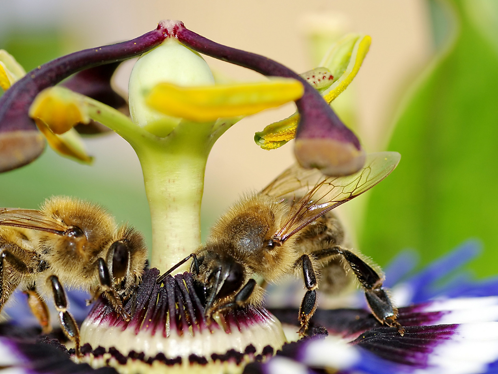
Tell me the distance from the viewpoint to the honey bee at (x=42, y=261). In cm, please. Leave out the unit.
8

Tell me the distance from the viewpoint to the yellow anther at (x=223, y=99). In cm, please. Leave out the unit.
7

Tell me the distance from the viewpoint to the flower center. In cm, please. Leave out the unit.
8

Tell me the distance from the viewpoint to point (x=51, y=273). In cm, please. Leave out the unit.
8

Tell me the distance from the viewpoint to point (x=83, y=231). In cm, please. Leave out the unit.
8

